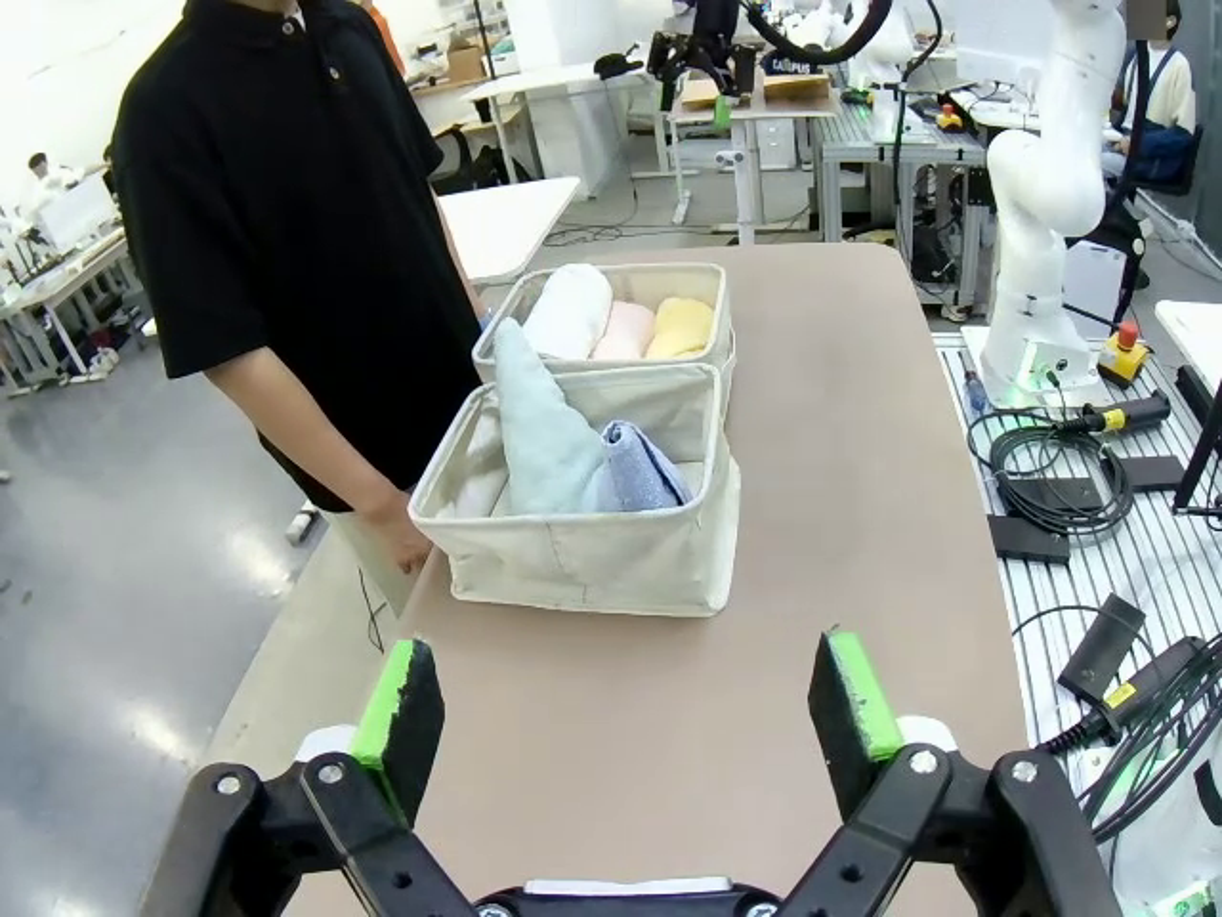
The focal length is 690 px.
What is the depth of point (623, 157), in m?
4.26
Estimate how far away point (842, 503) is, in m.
0.69
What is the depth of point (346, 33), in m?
0.62
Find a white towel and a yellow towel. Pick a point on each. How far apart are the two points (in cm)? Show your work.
White towel: pixel (566, 323), depth: about 79.2 cm
Yellow towel: pixel (684, 319), depth: about 86.2 cm
Difference in the image plane: about 14.7 cm
Depth difference = 86.2 - 79.2 = 7.0 cm
Distance = sqrt(difference in the image plane^2 + depth difference^2) = sqrt(14.7^2 + 7.0^2) = 16.3 cm
